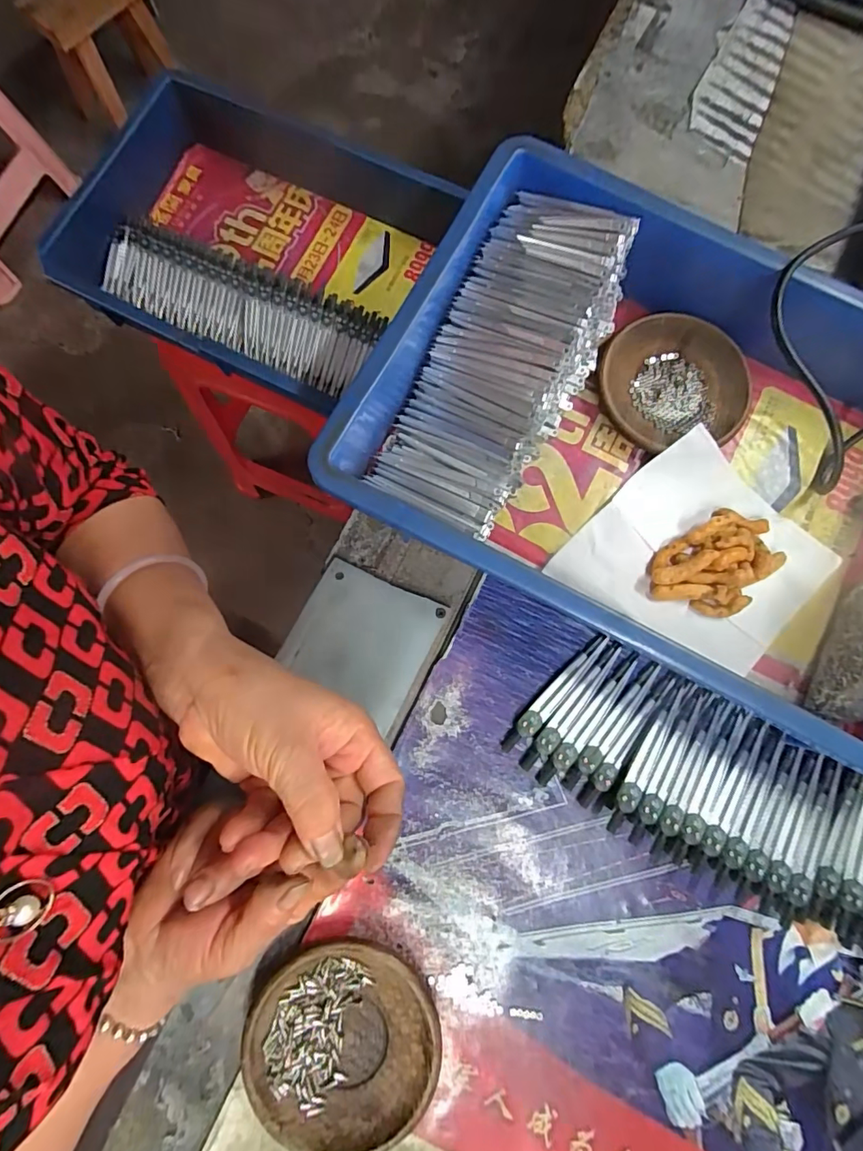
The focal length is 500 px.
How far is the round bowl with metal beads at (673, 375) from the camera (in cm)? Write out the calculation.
Endpoints: (597, 383), (751, 384)
True span ≈ 11.9 cm
Span in the image = √((751 - 597)² + (384 - 383)²) = 154 px
Distance = focal length × true span / span in the image = 500 × 11.9 / 154 = 38.6 cm
